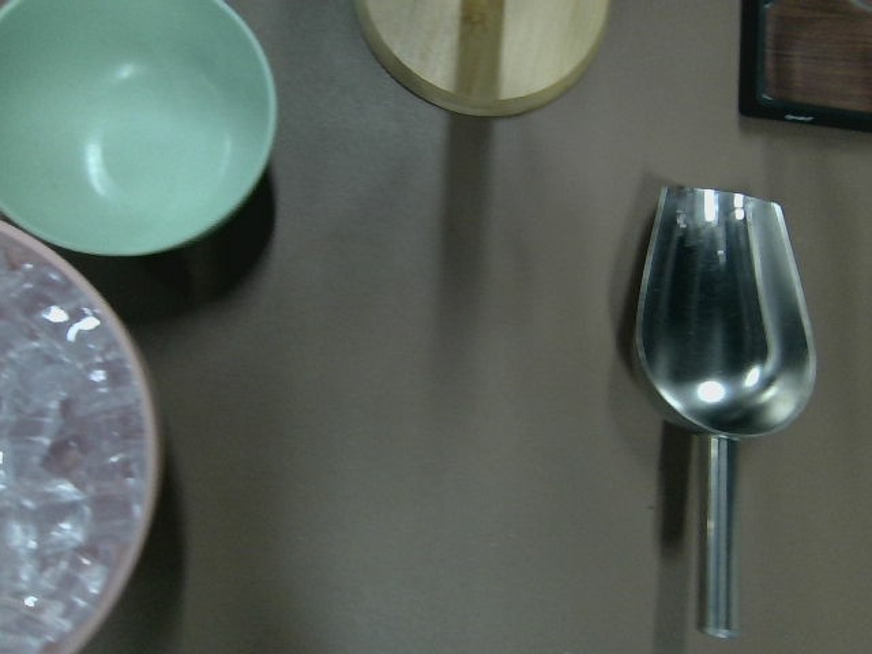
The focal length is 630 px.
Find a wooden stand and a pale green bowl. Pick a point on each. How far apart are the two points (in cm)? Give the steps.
Wooden stand: pixel (483, 57), depth ≈ 35.5 cm
Pale green bowl: pixel (138, 102), depth ≈ 33.1 cm
Offset across the image ≈ 18.6 cm
Depth offset = 35.5 − 33.1 = 2.4 cm
Distance = √(offset across the image² + depth offset²) = √(18.6² + 2.4²) = 18.8 cm
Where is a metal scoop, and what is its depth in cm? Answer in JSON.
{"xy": [725, 350], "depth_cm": 34.1}
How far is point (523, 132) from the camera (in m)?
0.365
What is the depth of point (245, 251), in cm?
33.8
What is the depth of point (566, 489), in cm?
35.0
